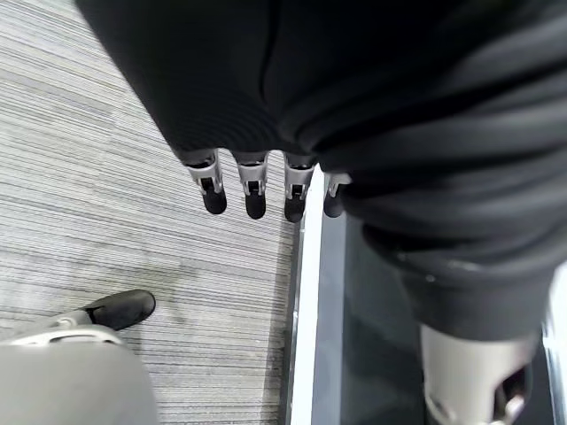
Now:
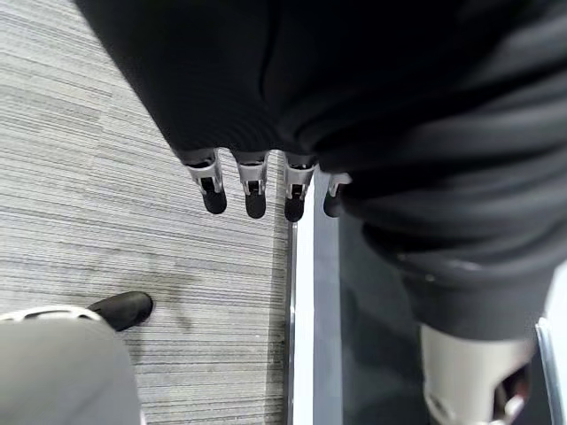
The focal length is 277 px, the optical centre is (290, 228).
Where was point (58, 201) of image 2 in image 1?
[67, 195]
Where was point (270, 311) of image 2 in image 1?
[272, 316]
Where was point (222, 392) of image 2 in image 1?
[220, 396]
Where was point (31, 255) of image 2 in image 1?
[37, 247]
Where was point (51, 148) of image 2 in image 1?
[63, 141]
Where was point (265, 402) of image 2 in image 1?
[261, 408]
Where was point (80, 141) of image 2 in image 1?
[92, 135]
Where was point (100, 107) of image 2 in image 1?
[113, 102]
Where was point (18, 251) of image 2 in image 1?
[24, 243]
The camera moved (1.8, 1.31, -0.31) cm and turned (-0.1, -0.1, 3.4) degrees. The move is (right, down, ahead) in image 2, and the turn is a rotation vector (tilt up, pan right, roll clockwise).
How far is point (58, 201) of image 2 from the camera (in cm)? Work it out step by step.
Match in image 1: (67, 195)
Lens distortion: small
Without the rotation = (67, 195) rotated by (0.1, 0.1, -3.4) degrees = (66, 208)
Shift in x = 66 - 58 = 8 px, too small to triangulate
Estimated depth ~ 54.8 cm
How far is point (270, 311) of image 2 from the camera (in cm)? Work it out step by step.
Match in image 1: (272, 316)
Lens distortion: small
Without the rotation = (272, 316) rotated by (0.1, 0.1, -3.4) degrees = (278, 316)
Shift in x = 278 - 270 = 8 px, too small to triangulate
Estimated depth ~ 70.7 cm
